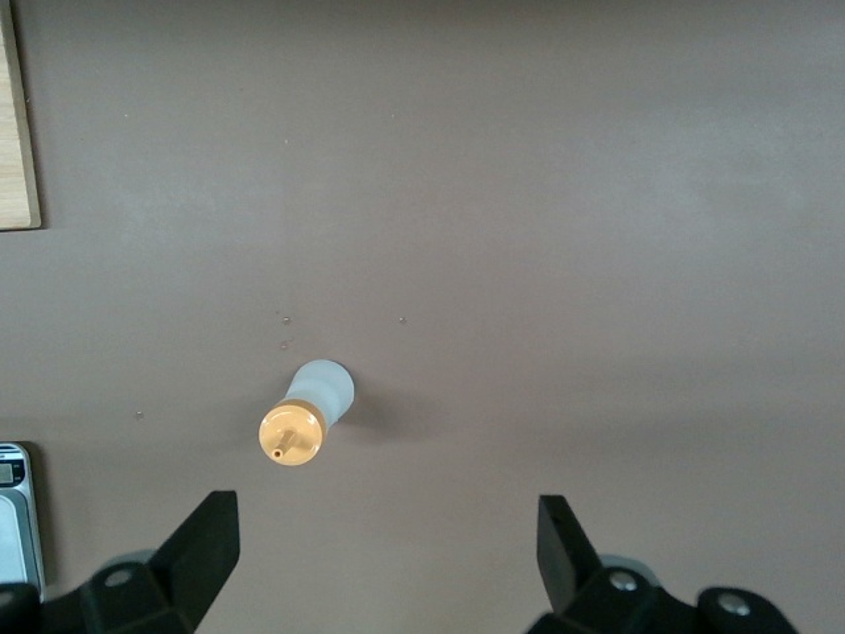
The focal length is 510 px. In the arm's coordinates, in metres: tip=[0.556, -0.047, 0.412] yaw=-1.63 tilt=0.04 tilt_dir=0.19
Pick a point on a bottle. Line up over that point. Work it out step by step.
Bottle: pixel (306, 416)
Going straight down, the gripper lands at: (416, 342)
Gap right in the image ≈ -0.089 m
Gap up in the image ≈ -0.040 m
Image right, in the arm's axes = (cos(yaw), sin(yaw)) = (cos(-1.63), sin(-1.63)) = (-0.059, -0.998)
Image up, in the arm's axes = (-sin(yaw), cos(yaw)) = (0.998, -0.059)
Move = gap right · image right + gap up · image up = -0.089 · (-0.059, -0.998) + (-0.040) · (0.998, -0.059) = (-0.035, 0.091) m
New position = tip + move = (0.556, -0.047) + (-0.035, 0.091) = (0.521, 0.044) m
Distance to move = √((-0.035)² + 0.091²) = 0.097 m
Already lined up (within 0.02 m)? 0.097 ≥ 0.02, so no
